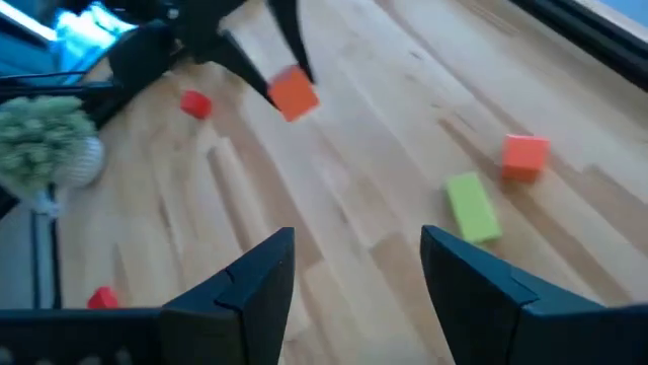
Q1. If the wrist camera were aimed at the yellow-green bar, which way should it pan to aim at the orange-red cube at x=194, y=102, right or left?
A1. left

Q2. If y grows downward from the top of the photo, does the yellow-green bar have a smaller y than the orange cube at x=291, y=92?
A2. no

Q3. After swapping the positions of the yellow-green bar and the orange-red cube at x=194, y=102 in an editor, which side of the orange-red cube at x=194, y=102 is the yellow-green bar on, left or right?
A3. left

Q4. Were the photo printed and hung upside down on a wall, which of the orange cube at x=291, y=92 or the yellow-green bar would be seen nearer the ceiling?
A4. the yellow-green bar

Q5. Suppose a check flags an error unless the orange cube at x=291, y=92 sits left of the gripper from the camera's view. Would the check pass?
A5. yes

